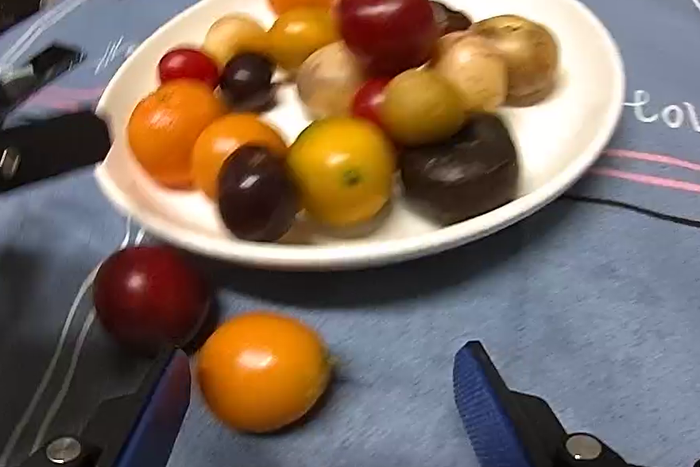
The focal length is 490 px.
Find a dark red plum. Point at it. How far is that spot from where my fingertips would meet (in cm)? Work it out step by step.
Where the fingertips would meet: pixel (330, 361), depth: about 12.9 cm
Dark red plum: pixel (151, 296), depth: about 14.4 cm
Forward = object depth - fingertip depth = 14.4 - 12.9 = 1.5 cm
Right of the fingertips: about -5.5 cm
Down from the fingertips: about -1.5 cm
Total distance = sqrt(forward^2 + right^2 + down^2) = sqrt(1.5^2 + (-5.5)^2 + (-1.5)^2) = 5.9 cm
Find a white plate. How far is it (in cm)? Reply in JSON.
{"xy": [585, 89], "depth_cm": 18.5}
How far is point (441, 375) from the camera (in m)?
0.140
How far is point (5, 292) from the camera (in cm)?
19.4
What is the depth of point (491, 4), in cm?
25.5
